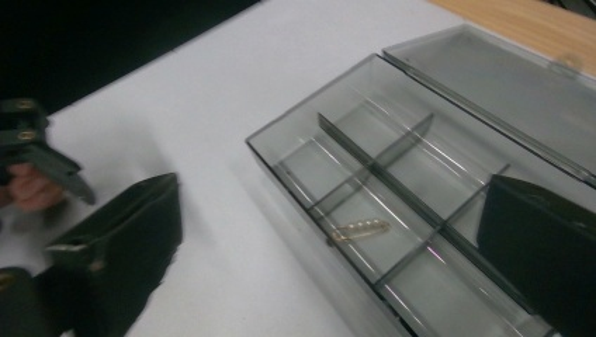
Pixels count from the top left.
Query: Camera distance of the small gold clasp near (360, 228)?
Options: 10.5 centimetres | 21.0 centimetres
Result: 21.0 centimetres
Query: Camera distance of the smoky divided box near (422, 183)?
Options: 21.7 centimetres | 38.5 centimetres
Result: 21.7 centimetres
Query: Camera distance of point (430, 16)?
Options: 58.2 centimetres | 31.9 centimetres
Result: 31.9 centimetres
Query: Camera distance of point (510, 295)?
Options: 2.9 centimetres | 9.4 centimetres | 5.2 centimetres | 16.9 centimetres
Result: 16.9 centimetres
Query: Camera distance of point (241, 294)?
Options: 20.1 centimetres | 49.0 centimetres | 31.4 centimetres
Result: 20.1 centimetres
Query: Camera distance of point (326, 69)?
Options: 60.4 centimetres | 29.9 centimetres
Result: 29.9 centimetres
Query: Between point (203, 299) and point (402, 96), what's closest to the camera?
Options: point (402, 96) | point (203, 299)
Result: point (203, 299)
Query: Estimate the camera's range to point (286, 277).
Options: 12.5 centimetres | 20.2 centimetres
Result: 20.2 centimetres
